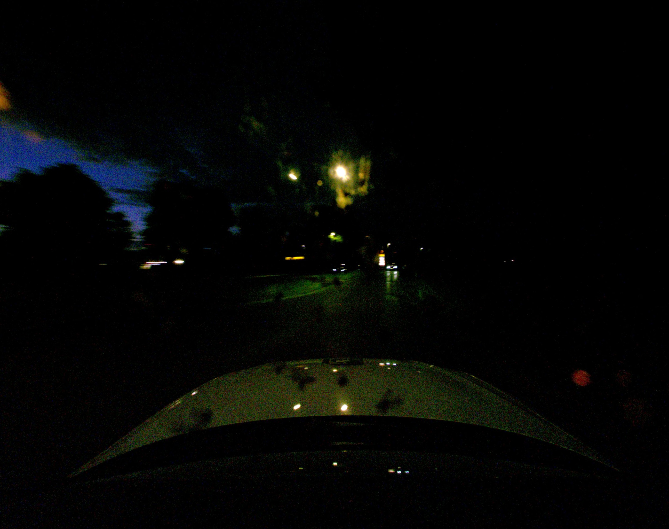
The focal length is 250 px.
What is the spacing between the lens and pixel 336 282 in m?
18.1

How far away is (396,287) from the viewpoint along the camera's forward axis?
15.5 meters

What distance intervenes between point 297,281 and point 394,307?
6323mm

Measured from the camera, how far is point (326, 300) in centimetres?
988

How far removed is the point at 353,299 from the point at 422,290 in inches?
113

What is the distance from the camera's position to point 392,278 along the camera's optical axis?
23129 millimetres

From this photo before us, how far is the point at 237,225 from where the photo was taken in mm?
41019

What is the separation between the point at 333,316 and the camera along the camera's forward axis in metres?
6.99

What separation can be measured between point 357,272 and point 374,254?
45.1 m

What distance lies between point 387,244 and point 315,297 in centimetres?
6896

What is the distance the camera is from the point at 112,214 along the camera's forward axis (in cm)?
2603

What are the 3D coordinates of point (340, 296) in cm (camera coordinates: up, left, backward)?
(-146, -4, -1116)

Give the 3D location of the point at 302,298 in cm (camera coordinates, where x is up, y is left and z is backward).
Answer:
(-143, 149, -1024)

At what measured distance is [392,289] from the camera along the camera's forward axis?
14076mm

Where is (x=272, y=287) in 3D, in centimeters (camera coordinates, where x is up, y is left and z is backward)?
(-106, 293, -1109)

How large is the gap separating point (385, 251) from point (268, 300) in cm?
6926

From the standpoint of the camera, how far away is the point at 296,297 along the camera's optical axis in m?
10.4
